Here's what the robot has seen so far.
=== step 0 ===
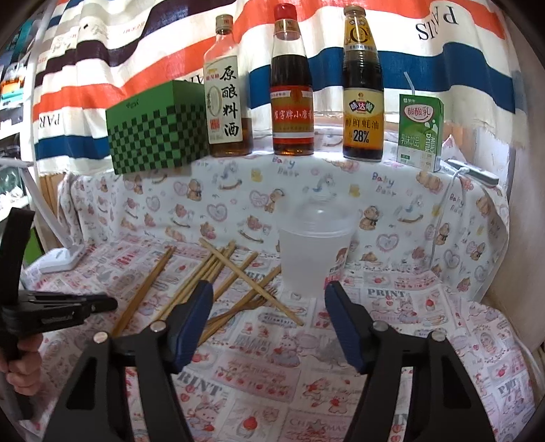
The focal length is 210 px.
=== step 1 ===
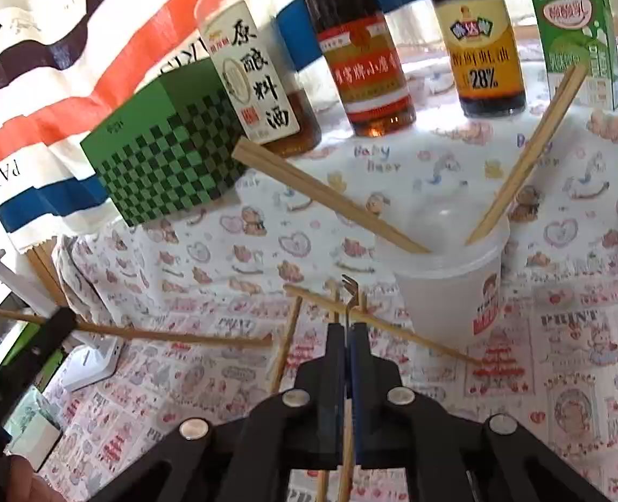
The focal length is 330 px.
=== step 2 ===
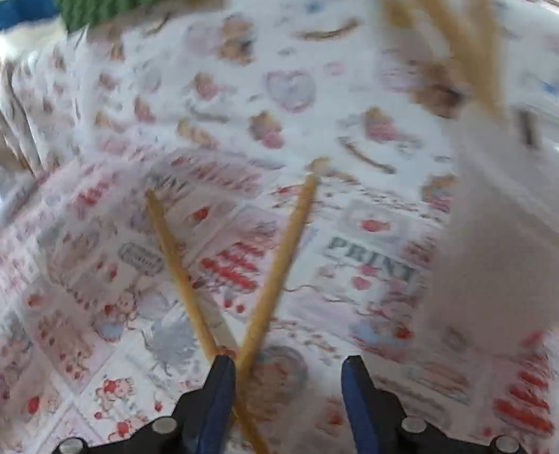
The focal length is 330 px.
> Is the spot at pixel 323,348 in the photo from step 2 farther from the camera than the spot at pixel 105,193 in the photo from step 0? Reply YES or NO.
NO
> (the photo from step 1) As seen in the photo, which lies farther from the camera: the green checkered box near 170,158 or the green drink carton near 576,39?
green checkered box
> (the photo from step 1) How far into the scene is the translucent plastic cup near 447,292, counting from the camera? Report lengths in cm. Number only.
19.6
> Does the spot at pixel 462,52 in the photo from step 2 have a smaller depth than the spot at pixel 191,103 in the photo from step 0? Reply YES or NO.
YES
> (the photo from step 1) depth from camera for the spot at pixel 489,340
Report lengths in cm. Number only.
22.7
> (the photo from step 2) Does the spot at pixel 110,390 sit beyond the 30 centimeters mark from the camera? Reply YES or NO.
NO
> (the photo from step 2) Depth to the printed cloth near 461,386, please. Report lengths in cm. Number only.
11.6
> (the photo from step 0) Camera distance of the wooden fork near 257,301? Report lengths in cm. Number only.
23.4
